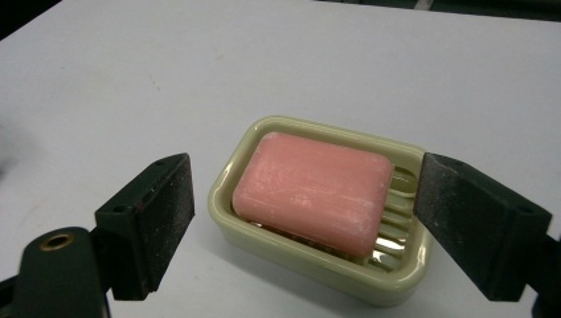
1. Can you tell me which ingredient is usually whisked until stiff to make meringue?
Egg whites
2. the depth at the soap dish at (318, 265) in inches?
About 5.6 in.
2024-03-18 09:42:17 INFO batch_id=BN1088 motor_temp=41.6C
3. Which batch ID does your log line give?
BN1088
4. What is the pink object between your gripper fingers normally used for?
It is normally used for washing hands or the body.
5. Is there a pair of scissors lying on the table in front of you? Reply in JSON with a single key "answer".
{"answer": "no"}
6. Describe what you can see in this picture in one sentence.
A pink bar of soap sits in a pale green ridged dish on a white surface, between two dark gripper fingers.
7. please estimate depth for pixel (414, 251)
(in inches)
About 5.3 in.
